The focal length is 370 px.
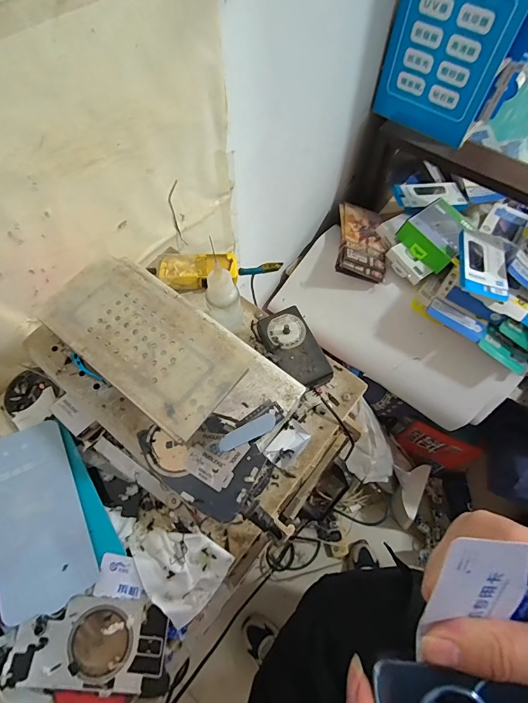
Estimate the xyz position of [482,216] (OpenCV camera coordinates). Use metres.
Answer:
(0.622, -0.385, 1.060)

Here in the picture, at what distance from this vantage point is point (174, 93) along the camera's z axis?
434mm

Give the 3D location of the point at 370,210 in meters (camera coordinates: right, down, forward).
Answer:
(0.287, -0.382, 1.003)

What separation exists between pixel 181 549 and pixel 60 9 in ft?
1.571

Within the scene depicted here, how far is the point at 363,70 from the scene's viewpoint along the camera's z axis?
2.423 feet

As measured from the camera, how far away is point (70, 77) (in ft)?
1.130

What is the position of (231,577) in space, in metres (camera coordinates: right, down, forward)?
(-0.031, 0.211, 0.347)

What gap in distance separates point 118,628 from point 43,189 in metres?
0.423

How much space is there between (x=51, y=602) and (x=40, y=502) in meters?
0.085

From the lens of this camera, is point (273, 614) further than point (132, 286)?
Yes

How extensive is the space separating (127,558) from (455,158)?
2.933 feet

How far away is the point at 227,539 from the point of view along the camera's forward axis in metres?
0.352

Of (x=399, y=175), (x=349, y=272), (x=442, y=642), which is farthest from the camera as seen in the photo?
(x=399, y=175)

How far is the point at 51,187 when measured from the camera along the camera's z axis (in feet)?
1.275

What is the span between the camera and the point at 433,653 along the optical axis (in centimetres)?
17.6

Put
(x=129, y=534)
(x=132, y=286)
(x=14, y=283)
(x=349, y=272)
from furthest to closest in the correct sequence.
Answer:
1. (x=349, y=272)
2. (x=14, y=283)
3. (x=129, y=534)
4. (x=132, y=286)

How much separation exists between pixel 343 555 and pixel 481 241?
105.6 cm

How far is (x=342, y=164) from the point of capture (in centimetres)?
89.9

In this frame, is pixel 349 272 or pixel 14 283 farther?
pixel 349 272

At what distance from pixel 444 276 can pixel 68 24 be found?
85.4 cm

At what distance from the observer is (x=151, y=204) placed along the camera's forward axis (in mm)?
503

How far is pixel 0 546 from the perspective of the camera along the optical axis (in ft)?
1.089

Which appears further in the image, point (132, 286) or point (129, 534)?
point (129, 534)
